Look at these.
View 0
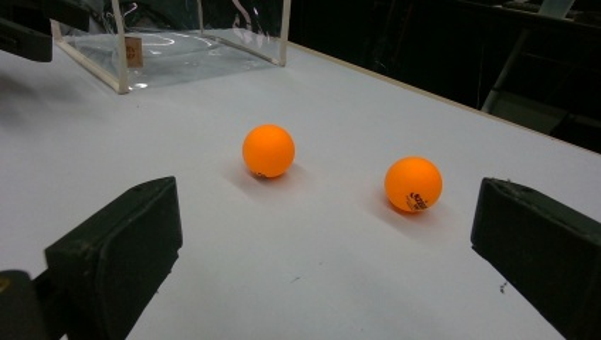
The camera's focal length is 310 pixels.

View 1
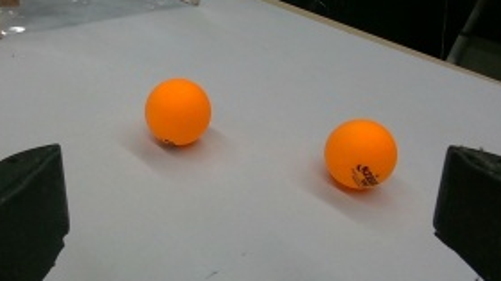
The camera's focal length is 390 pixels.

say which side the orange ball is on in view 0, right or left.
right
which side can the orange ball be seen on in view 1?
right
